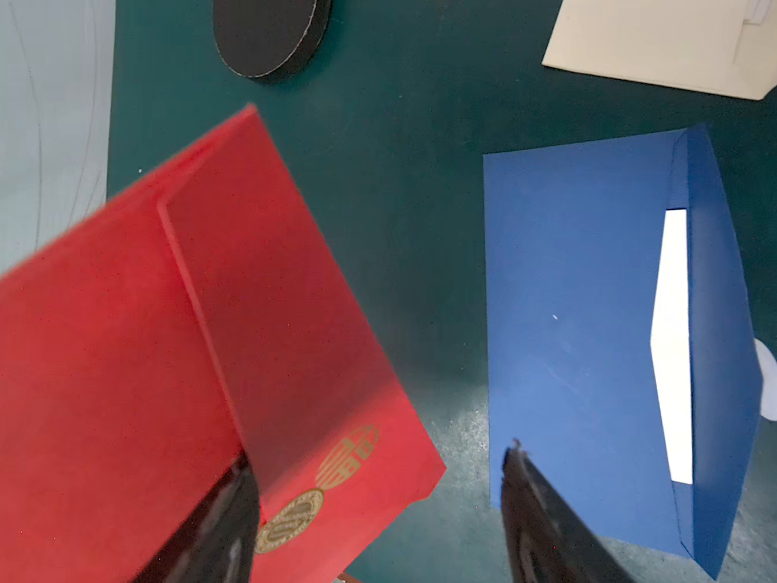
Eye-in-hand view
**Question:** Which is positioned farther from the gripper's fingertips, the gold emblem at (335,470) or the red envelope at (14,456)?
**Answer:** the red envelope

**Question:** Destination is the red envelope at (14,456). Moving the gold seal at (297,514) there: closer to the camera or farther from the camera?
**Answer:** closer

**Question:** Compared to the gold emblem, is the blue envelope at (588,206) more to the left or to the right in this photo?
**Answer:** right

